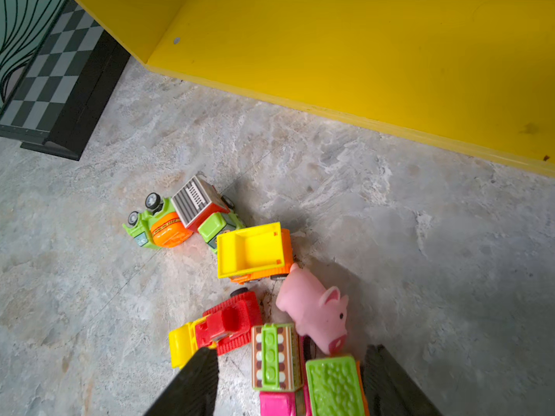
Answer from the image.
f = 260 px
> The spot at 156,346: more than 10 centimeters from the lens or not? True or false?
true
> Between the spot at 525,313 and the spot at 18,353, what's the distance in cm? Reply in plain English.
A string stretched from the spot at 525,313 to the spot at 18,353 would measure 40.7 centimeters.
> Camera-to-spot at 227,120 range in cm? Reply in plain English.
The spot at 227,120 is at a depth of 24.0 centimeters.
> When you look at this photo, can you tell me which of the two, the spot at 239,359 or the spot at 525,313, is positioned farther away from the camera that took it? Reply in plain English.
Ranking the spot at 239,359 and the spot at 525,313 by depth, the farther comes out as the spot at 239,359.
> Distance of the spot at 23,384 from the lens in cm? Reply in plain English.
The spot at 23,384 sits 24.6 centimeters from the camera.
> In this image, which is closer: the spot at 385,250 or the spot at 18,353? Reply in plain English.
Comparing the spot at 385,250 with the spot at 18,353, the nearer to the camera is the spot at 385,250.
